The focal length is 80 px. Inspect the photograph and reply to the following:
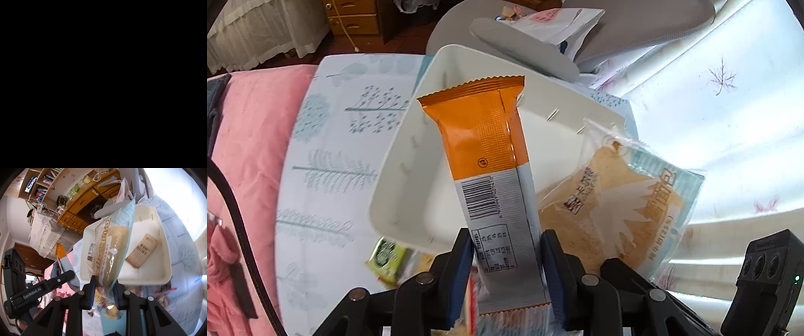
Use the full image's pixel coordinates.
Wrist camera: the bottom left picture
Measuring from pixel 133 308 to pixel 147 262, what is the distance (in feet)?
0.72

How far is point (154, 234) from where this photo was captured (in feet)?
0.77

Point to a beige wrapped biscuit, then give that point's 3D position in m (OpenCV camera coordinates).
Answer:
(142, 250), at (0.130, -0.021, 0.246)

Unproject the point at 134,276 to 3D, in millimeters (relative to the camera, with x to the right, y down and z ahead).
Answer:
(105, 69, 253)

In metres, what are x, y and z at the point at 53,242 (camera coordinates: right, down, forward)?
(-1.051, -0.300, 1.370)

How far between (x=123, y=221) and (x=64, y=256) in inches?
5.77

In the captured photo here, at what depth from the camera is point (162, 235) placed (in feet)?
0.54

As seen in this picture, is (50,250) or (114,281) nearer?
(114,281)

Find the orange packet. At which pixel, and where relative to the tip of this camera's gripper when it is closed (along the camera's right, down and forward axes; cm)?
(60, 252), offset (-10.3, -4.8, 3.7)

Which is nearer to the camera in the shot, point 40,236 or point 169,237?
point 169,237

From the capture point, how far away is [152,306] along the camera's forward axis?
51 millimetres

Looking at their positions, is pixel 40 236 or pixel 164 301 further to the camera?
pixel 40 236

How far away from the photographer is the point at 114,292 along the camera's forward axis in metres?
0.09

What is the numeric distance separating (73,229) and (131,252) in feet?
4.15

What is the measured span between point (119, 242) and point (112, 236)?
0.036 ft

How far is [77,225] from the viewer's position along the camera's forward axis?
46.99 inches

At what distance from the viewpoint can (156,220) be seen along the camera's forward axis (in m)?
0.20

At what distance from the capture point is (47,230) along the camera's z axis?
43.57 inches

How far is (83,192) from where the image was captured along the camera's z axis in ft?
2.17
